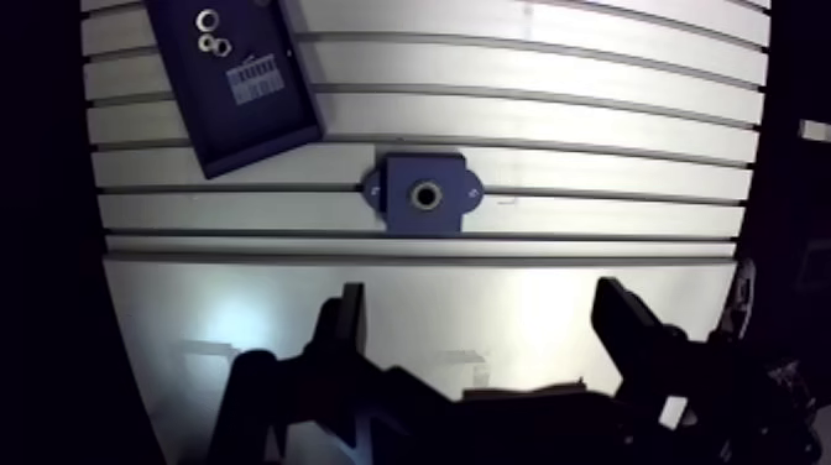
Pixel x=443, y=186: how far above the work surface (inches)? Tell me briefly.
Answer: Its height is 0.9 inches.
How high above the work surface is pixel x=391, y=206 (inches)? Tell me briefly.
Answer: It's 0.9 inches up.
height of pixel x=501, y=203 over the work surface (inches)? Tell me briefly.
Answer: Its height is 0.0 inches.
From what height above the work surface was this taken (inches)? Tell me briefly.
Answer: It's 18.1 inches up.
